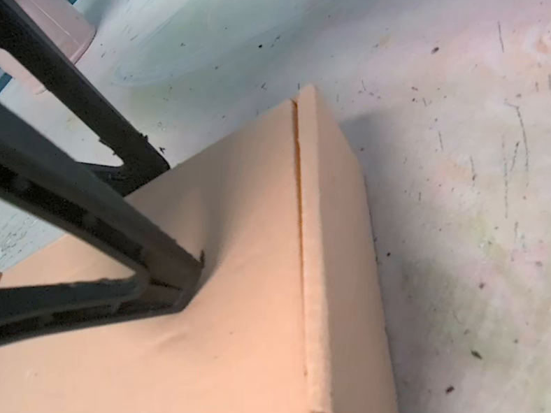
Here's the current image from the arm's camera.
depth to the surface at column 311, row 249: 0.116 m.
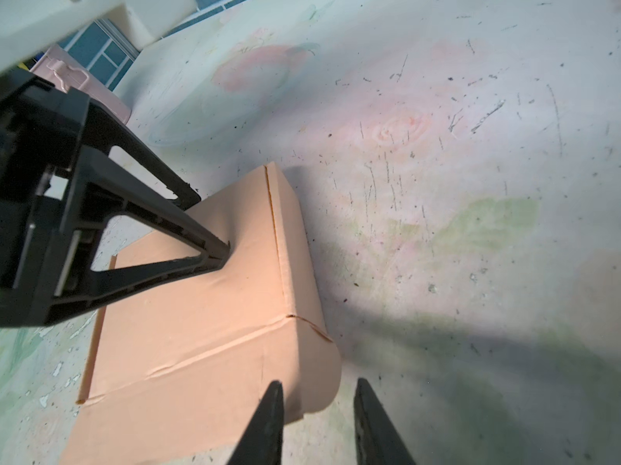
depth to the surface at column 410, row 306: 0.141 m.
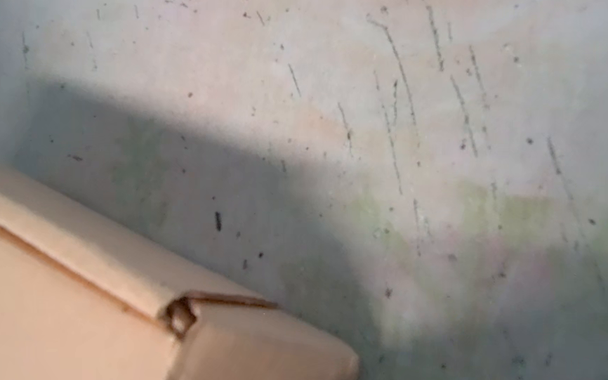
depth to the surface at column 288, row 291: 0.121 m.
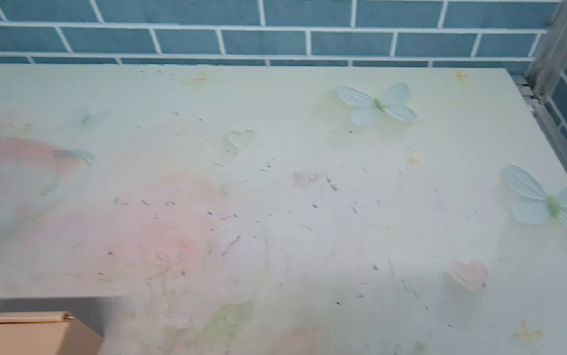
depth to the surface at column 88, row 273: 0.357 m.
